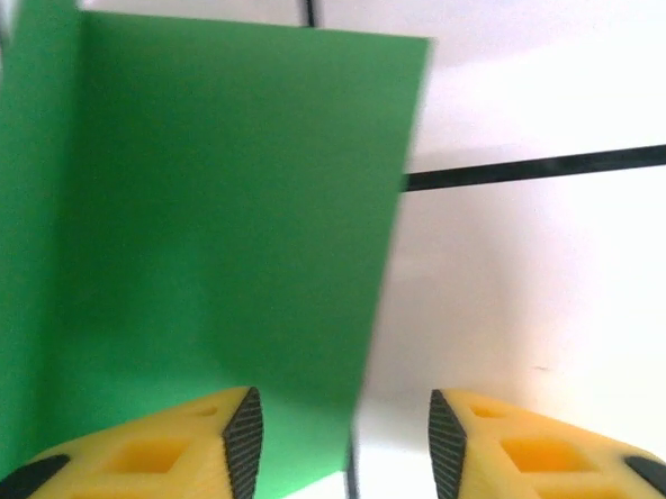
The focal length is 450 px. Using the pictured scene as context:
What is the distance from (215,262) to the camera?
0.109 metres

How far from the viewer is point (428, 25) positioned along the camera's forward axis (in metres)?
0.097

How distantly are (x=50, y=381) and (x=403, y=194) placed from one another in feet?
0.327

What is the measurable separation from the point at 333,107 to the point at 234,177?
29mm

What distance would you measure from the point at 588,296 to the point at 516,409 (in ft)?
0.099

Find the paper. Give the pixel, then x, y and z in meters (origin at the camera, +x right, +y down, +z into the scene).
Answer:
(206,221), at (-0.031, -0.007, 0.109)

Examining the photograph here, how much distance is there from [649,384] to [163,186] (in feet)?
0.382

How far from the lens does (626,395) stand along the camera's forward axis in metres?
0.091

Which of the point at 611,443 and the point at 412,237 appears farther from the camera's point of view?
the point at 412,237

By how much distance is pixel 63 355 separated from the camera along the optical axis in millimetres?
113

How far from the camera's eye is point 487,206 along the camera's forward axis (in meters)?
0.096

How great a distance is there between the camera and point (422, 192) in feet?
0.328

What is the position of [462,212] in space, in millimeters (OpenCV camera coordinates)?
(29, -8, 98)

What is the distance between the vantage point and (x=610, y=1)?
8.6 cm

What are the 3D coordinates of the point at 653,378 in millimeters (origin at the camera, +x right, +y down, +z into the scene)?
(65, 26, 89)

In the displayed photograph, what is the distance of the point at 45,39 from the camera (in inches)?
3.80
